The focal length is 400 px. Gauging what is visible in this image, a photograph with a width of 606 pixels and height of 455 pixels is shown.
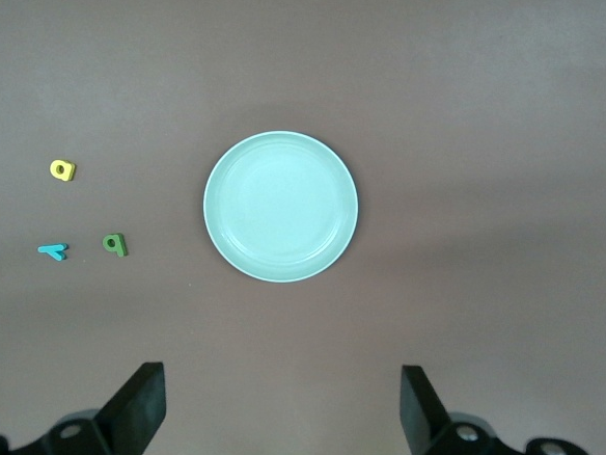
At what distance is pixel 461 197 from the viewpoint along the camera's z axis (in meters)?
0.540

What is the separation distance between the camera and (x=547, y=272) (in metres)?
0.565

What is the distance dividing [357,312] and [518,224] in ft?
0.840

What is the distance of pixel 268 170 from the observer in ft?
1.728

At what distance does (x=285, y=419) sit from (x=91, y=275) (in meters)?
0.359

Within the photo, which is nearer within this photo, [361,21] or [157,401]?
[157,401]

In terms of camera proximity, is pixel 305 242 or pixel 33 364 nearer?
pixel 305 242

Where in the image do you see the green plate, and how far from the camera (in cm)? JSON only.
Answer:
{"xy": [279, 207], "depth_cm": 53.9}

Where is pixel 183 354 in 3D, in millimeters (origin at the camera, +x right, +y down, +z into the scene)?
(-177, 188, 596)

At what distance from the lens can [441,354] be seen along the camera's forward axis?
596 millimetres

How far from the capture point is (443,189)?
53.8 cm

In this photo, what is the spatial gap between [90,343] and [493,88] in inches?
26.01

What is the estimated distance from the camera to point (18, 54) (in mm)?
496

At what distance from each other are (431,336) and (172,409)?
16.11 inches

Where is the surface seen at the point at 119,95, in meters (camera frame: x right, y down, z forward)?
(-0.230, -0.167, 0.508)

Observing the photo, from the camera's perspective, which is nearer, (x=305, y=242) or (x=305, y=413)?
(x=305, y=242)

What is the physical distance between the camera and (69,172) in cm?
52.3

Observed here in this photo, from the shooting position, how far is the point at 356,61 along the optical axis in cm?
50.0
